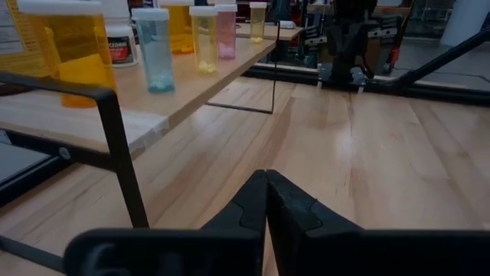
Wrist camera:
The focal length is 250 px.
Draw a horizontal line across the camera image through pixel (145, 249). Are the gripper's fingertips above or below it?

Above.

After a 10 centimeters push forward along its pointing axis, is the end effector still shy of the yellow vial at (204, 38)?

Yes.

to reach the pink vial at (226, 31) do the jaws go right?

No.

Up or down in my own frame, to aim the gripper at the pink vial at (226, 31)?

up

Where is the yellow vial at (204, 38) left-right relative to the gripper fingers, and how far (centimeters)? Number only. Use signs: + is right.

-5.2

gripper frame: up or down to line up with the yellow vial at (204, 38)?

up

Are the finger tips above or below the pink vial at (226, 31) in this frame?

Below.

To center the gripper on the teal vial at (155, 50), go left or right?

left

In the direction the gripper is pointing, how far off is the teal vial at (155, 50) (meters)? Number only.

0.109

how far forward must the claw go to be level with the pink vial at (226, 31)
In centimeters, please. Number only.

23.2

